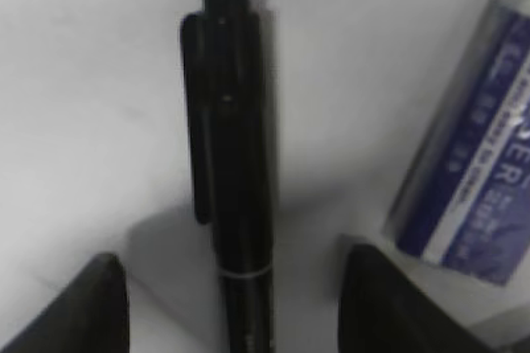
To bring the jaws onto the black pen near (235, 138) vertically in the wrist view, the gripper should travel 35 mm up.
